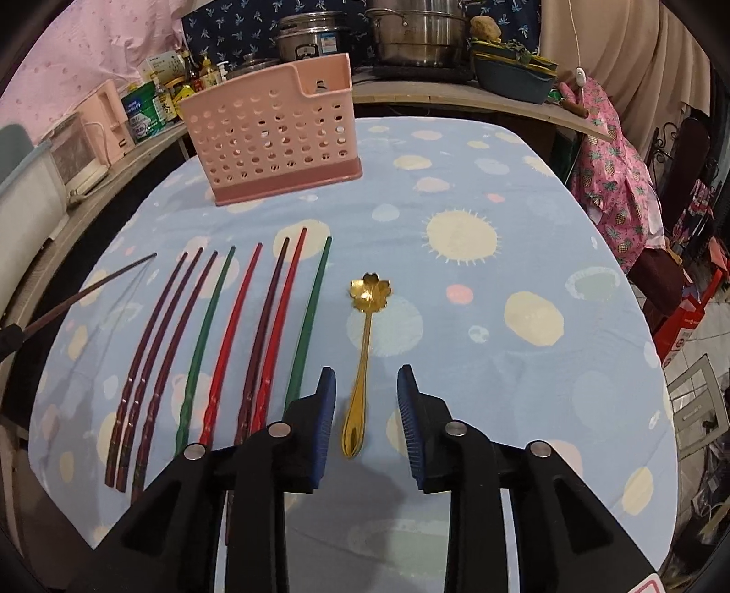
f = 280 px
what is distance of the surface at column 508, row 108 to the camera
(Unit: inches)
~18.1 in.
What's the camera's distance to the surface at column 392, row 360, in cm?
~16.7 cm.
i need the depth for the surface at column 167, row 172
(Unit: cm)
~54.4 cm.
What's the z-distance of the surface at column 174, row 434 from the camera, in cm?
~14.3 cm.
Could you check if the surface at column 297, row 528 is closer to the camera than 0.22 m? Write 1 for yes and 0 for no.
1
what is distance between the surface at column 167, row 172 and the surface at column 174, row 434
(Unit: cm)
~68.3 cm.
